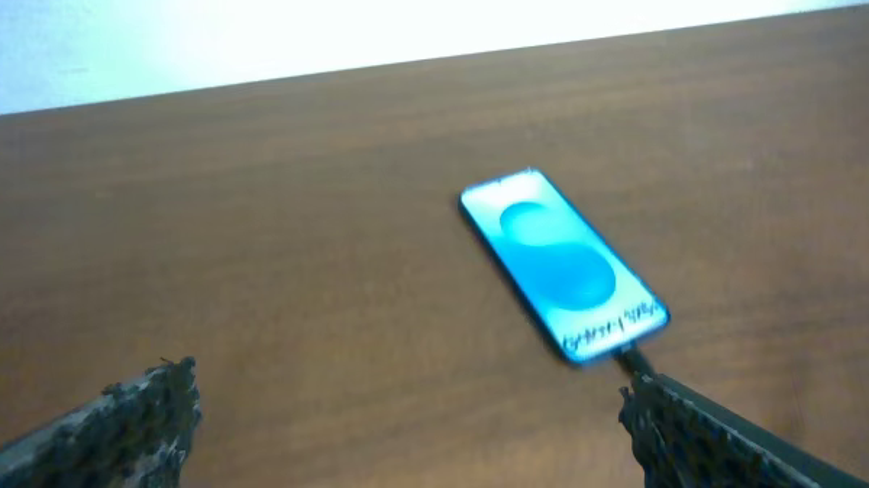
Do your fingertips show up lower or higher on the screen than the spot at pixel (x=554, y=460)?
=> Higher.
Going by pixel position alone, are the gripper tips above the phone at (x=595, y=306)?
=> No.
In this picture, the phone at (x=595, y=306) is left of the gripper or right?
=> Right.
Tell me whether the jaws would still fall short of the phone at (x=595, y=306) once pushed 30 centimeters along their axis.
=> No.
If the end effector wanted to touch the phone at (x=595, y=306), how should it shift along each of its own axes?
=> 11.1 centimeters to the right, then 10.2 centimeters down, then 17.3 centimeters forward.
